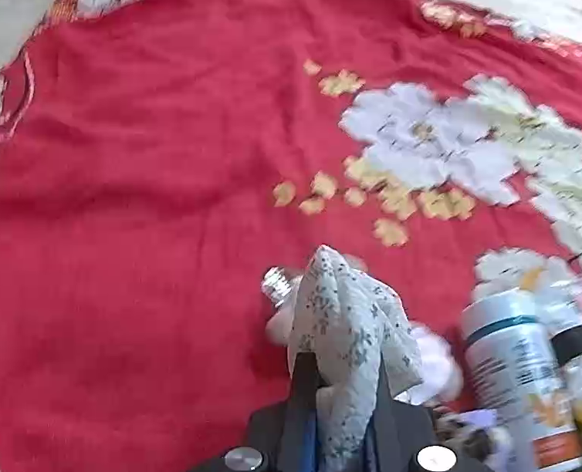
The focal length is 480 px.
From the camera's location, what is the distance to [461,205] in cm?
34.5

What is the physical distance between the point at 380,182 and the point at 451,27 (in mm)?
339

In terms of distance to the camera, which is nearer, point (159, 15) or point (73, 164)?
point (73, 164)

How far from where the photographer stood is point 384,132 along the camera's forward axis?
396 millimetres

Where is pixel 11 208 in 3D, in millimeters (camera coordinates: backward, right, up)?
(-273, -185, 18)

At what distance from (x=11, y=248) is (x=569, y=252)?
0.399 m

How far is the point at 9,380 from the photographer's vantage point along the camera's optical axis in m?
0.203

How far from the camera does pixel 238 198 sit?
0.310 meters

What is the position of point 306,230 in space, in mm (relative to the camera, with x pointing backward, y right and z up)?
(-302, 10, 3)

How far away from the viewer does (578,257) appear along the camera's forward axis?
328 millimetres

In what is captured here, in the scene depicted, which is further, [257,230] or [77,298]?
[257,230]

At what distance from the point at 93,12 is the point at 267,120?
26.3 cm

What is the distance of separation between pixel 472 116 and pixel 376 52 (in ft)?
0.419

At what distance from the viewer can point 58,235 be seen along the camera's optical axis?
0.878ft

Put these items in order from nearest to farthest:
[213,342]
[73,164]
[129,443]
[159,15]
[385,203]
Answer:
[129,443]
[213,342]
[73,164]
[385,203]
[159,15]

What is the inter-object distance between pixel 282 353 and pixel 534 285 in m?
0.162

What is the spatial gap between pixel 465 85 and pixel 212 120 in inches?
11.14

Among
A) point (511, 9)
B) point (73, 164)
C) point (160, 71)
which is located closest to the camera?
point (73, 164)

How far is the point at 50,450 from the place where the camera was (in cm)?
18.8

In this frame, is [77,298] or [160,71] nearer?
[77,298]

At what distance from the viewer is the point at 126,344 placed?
23.1 cm

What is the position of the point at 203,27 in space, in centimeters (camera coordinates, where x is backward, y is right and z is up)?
(-45.3, -9.5, 21.5)

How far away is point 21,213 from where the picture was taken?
0.272m
